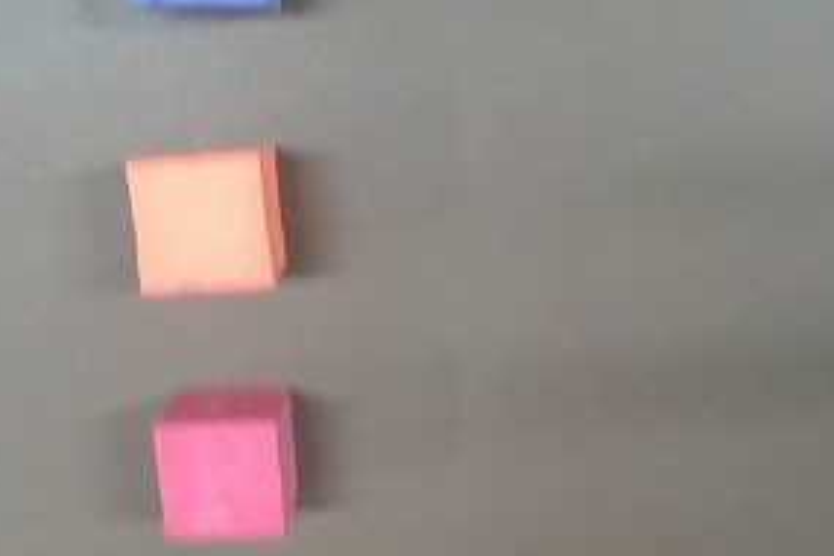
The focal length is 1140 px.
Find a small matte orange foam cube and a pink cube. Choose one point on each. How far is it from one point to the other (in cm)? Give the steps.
Small matte orange foam cube: pixel (206, 206), depth ≈ 50.8 cm
Pink cube: pixel (223, 437), depth ≈ 54.3 cm
Gap in the image plane ≈ 10.4 cm
Depth gap = 54.3 − 50.8 = 3.5 cm
Distance = √(gap in the image plane² + depth gap²) = √(10.4² + 3.5²) = 11.0 cm
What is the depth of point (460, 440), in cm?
59.9
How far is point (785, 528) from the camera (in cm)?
60.5
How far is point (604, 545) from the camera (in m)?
0.612
